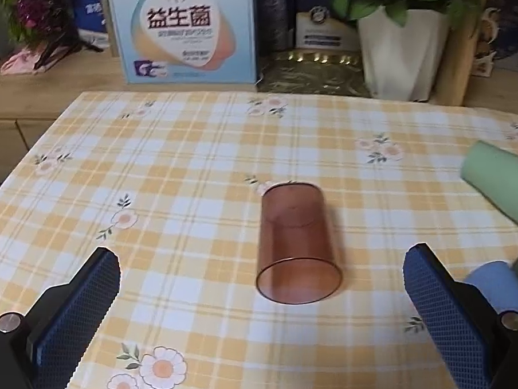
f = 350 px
Which side edge of the image, right or left, would the green cup at pixel (511, 181) reach if pushed sideways along the longest route out?
Left
To find the green cup at pixel (511, 181) in the image after spotting the brown translucent cup at pixel (298, 266), should I look right or left?
Right
With a gradient filter shading the lower part of the frame, which of the brown translucent cup at pixel (298, 266) or the green cup at pixel (511, 181) receives heavier shading?
The brown translucent cup
